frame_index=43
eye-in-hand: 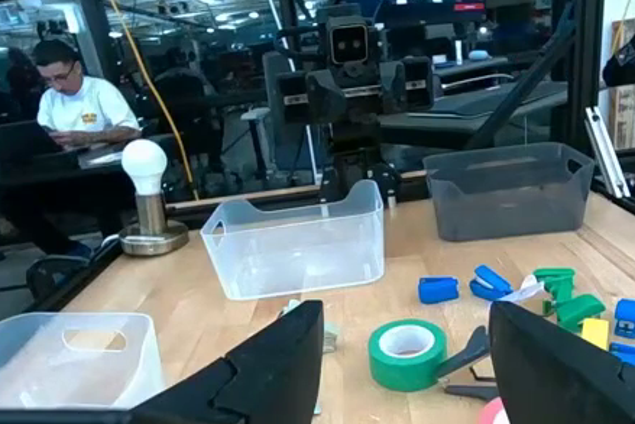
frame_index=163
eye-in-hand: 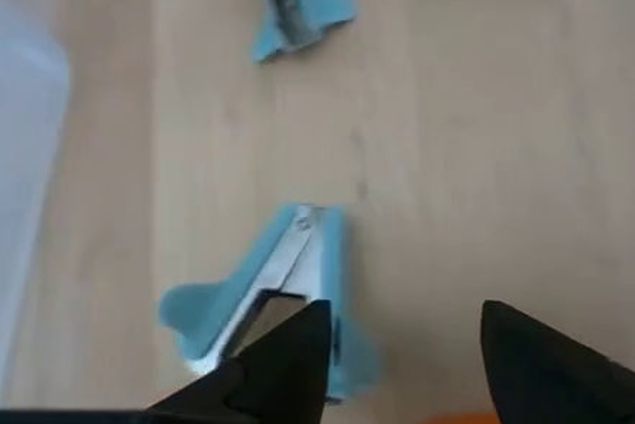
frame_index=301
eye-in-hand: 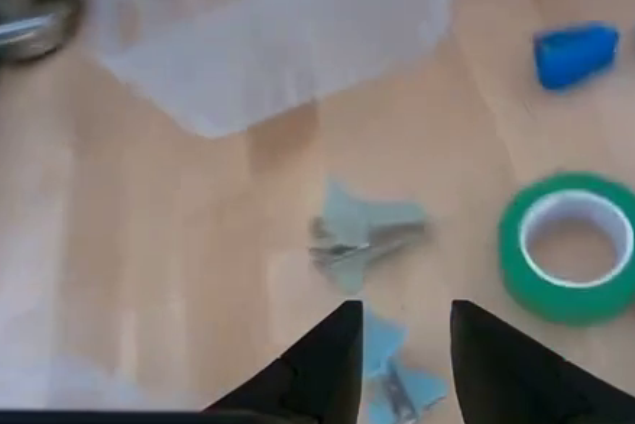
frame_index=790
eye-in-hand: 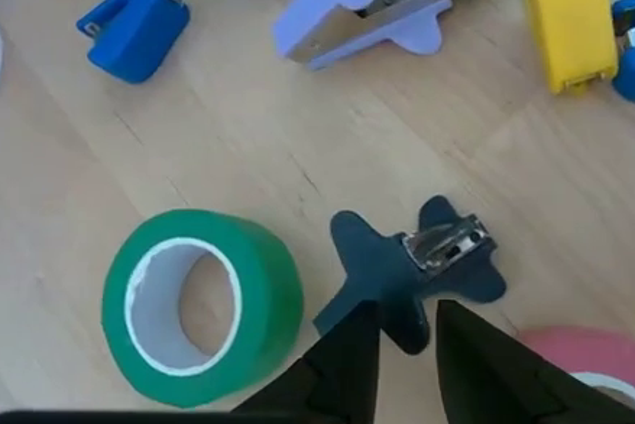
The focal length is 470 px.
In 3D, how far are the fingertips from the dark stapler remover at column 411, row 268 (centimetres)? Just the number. 1.5
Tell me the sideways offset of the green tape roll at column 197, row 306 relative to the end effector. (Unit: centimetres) 7.0 left
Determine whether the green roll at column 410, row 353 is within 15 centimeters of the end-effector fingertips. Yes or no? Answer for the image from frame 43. No
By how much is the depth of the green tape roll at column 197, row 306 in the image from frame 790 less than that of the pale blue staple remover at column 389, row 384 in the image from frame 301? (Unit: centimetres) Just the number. 3.8
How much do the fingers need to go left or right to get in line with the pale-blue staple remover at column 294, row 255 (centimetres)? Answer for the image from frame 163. 2.9 left
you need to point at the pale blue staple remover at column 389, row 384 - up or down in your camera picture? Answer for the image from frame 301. down
